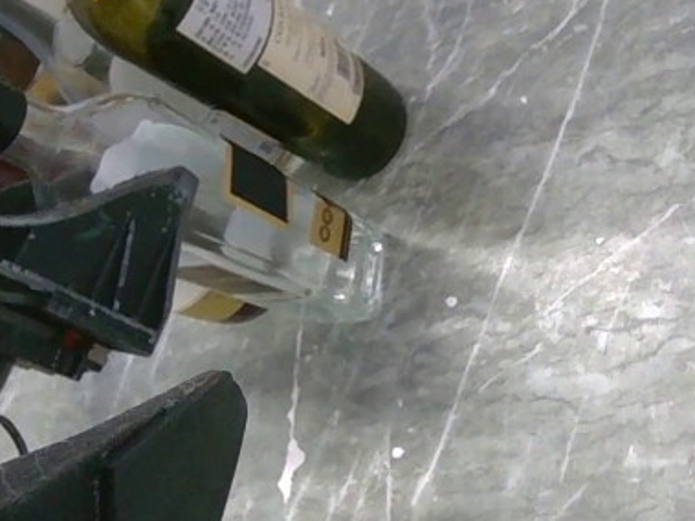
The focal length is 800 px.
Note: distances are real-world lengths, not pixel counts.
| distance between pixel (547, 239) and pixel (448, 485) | 15.0 centimetres |
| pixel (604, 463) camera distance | 38.8 centimetres |
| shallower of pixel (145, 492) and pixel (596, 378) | Pixel (145, 492) |
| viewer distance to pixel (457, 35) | 52.7 centimetres |
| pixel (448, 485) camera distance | 44.2 centimetres |
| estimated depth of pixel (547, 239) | 44.4 centimetres |
